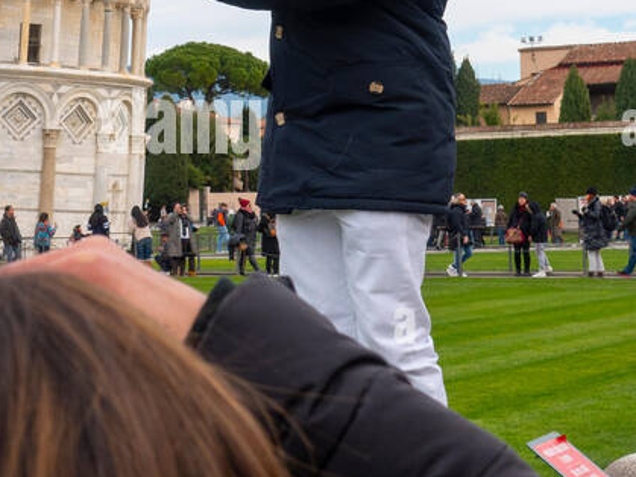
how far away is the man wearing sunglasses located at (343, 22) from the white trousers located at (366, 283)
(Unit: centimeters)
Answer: 59.1 cm
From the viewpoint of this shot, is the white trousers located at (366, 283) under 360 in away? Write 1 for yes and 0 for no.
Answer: 1
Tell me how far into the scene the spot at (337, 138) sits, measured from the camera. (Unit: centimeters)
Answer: Estimated at 432.7 cm.
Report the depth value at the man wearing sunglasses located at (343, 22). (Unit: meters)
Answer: That's 4.353 m.
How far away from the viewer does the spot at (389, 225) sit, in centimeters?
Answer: It's about 430.9 cm away.
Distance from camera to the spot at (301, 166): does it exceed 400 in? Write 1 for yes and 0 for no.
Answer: 0
